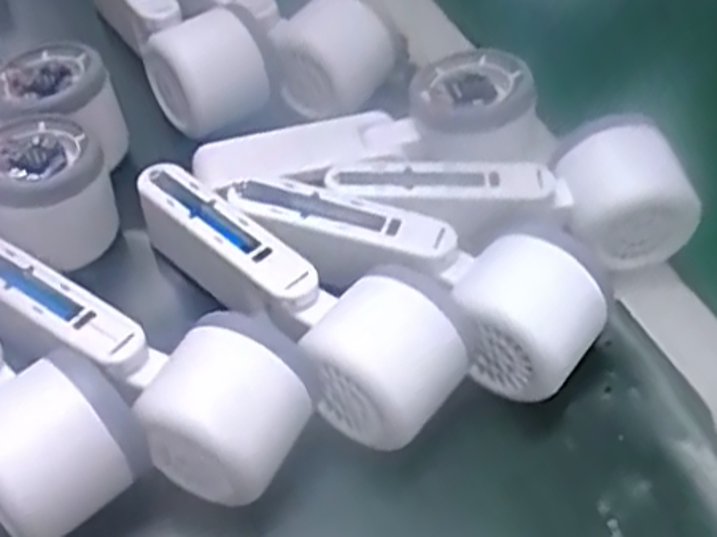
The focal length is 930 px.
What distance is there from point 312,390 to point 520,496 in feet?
0.30

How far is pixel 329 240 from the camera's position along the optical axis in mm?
401

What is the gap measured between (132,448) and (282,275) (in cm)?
9.1

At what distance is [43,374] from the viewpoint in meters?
0.34

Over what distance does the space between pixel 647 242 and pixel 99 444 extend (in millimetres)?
256

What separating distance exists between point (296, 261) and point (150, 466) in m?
0.10

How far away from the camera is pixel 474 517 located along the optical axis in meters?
0.36

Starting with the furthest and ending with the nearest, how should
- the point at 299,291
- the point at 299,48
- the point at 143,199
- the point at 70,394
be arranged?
the point at 299,48 > the point at 143,199 > the point at 299,291 > the point at 70,394

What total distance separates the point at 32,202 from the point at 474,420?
0.693ft

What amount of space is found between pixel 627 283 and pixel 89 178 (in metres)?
0.25

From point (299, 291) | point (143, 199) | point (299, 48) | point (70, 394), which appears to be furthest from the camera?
point (299, 48)

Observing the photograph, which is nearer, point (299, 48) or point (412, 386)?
point (412, 386)

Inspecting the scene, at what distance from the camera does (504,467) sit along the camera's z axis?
1.243ft

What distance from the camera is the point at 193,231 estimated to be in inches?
15.46

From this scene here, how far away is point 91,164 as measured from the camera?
1.300ft

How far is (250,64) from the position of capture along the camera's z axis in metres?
0.49

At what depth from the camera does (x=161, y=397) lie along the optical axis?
13.60 inches

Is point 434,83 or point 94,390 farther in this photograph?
point 434,83

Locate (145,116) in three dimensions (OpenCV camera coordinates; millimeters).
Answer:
(-114, -81, 494)

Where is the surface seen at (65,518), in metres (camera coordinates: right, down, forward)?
(-0.108, 0.093, 0.341)

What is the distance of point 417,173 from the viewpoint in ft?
1.40

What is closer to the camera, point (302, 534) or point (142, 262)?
point (302, 534)

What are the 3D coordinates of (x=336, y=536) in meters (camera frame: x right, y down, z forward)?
(-0.008, 0.102, 0.353)
